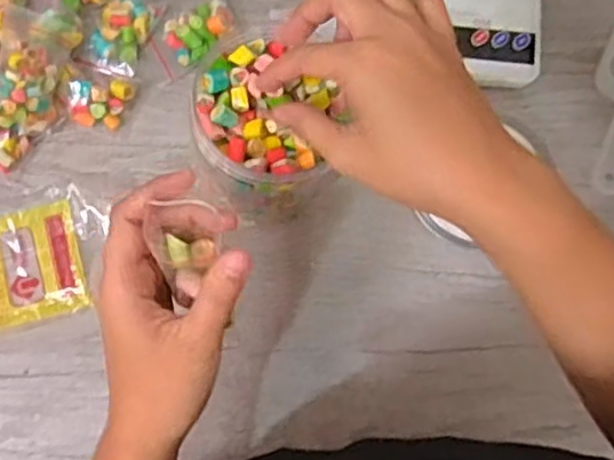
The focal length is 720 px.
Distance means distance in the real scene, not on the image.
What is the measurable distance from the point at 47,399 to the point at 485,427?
272 millimetres

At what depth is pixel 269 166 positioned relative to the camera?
1.223 feet

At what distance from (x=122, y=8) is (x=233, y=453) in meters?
0.302

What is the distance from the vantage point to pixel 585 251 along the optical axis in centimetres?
29.8

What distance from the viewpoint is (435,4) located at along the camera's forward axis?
1.104ft

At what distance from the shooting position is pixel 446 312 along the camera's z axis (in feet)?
1.587

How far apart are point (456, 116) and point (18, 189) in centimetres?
30.0

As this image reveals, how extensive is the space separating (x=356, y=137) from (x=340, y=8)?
0.204ft

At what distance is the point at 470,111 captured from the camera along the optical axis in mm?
300

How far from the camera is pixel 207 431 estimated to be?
0.462 metres

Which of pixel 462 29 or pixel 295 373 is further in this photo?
pixel 462 29

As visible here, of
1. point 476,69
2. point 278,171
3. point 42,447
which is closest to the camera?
point 278,171

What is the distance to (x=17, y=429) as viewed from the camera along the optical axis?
0.435 m

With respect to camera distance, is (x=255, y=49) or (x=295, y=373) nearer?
(x=255, y=49)

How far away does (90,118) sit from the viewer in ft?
1.524

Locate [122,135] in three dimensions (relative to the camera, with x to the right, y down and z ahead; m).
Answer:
(-0.126, -0.064, 0.480)

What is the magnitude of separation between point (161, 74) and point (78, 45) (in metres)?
0.061

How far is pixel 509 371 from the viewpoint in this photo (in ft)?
1.583

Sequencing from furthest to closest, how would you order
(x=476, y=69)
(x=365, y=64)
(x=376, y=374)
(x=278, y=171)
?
1. (x=476, y=69)
2. (x=376, y=374)
3. (x=278, y=171)
4. (x=365, y=64)

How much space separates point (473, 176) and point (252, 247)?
208 mm

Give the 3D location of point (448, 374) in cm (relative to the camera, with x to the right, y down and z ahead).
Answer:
(8.7, 8.9, 48.5)

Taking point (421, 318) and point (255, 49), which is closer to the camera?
point (255, 49)

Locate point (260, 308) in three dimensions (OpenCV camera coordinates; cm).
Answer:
(-3.1, 5.0, 47.5)
